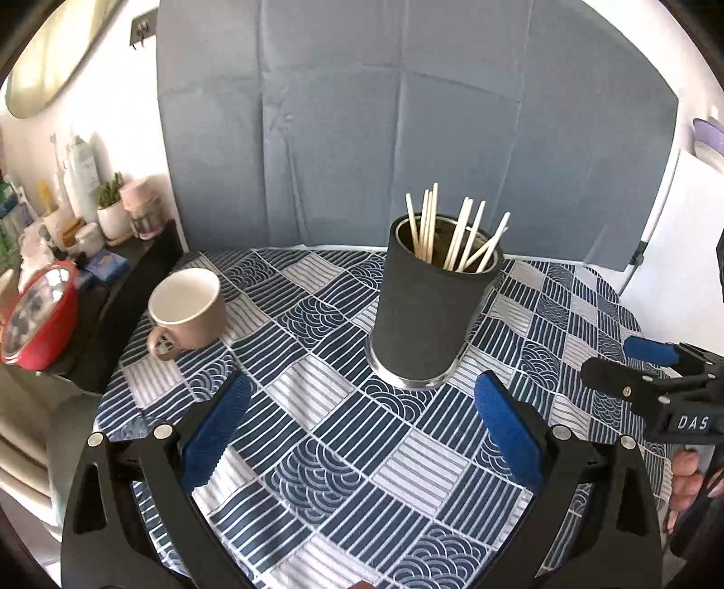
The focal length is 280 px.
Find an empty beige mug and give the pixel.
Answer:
(188, 311)

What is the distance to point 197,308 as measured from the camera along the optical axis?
0.33m

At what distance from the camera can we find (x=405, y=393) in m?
0.30

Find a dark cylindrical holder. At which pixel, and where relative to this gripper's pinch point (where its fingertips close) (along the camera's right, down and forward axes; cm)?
(426, 317), offset (5.7, -1.5, 10.9)

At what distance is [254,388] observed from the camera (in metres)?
0.29

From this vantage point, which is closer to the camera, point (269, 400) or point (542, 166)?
point (269, 400)

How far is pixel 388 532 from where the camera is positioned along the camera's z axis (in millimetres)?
184

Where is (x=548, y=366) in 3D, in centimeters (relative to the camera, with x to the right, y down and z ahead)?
(27.5, 10.4, 33.1)

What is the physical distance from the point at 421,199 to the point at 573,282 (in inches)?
16.34

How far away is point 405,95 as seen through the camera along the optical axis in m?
0.33

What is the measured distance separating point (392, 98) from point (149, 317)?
1.607ft

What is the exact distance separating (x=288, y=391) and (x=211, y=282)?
16.6 centimetres

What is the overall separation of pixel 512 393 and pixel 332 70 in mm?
498

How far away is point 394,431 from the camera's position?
26.6 cm

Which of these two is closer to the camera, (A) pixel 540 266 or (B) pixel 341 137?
(B) pixel 341 137

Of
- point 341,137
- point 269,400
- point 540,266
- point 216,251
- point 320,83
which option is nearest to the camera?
point 269,400

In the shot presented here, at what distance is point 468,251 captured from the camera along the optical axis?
26.0cm

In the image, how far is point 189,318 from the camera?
26.6 cm

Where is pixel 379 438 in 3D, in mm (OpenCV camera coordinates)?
(20, 147, 259)
